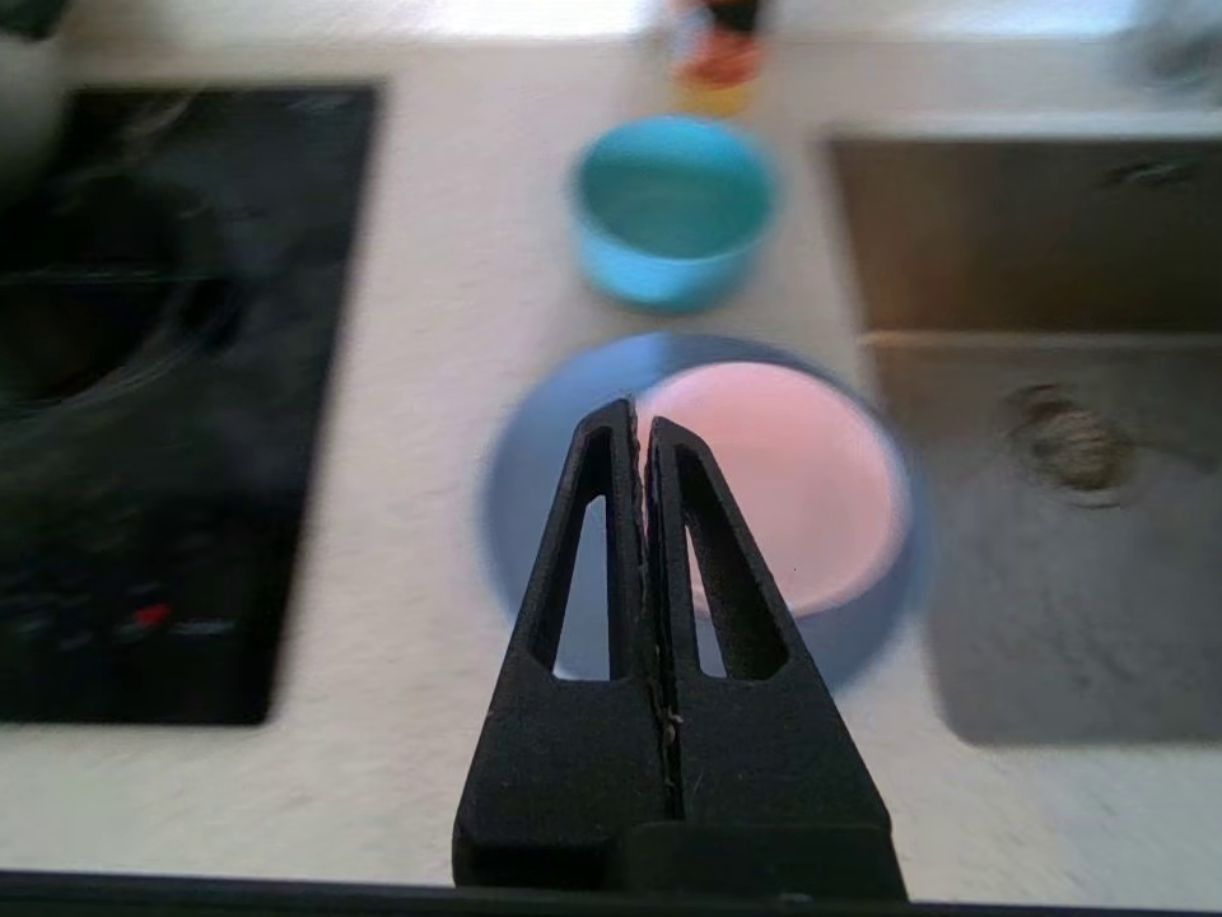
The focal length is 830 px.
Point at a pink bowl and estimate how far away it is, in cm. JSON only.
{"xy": [801, 447], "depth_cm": 38.5}
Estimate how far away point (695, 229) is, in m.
0.486
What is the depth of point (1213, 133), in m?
0.564
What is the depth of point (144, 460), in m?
0.413
